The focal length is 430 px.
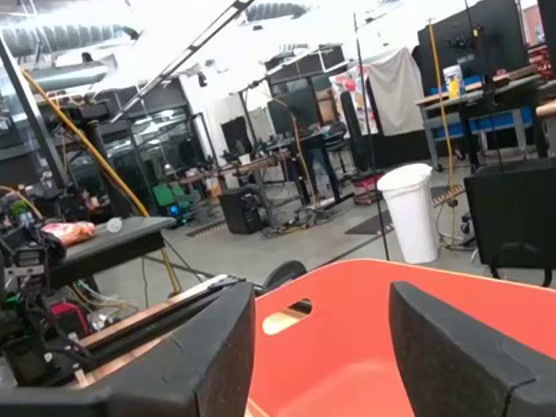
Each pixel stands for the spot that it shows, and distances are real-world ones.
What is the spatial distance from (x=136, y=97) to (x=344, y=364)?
17.501ft

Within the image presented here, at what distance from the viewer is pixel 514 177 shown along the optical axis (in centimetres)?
207.4

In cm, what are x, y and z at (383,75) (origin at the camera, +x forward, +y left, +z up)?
(526.7, -128.5, 161.9)

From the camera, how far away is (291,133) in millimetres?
4589

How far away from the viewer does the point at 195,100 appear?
5.560 metres

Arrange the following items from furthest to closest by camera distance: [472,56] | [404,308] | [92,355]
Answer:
[472,56] → [92,355] → [404,308]

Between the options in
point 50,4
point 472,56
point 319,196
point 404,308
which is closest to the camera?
point 404,308

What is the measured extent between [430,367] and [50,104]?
1281 millimetres

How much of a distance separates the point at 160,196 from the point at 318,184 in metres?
2.051

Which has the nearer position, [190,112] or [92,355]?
[92,355]

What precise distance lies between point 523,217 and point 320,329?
1.994m

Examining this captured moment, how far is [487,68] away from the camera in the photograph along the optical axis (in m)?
2.506

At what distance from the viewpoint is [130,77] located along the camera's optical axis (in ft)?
17.301

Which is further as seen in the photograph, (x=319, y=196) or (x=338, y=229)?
(x=319, y=196)

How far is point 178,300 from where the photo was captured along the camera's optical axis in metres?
0.865

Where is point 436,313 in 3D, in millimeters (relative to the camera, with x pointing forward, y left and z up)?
(83, -31, -21)

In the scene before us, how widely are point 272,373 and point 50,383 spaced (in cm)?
40.4

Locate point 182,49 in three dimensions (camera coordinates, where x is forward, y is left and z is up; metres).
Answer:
(5.203, 1.140, 1.884)

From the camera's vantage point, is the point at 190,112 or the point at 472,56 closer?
the point at 472,56

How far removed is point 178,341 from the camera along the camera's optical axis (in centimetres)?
7.1

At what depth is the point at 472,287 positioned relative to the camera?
35.2 cm

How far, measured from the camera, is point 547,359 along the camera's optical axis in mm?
64

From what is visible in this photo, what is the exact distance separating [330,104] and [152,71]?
2.225 m
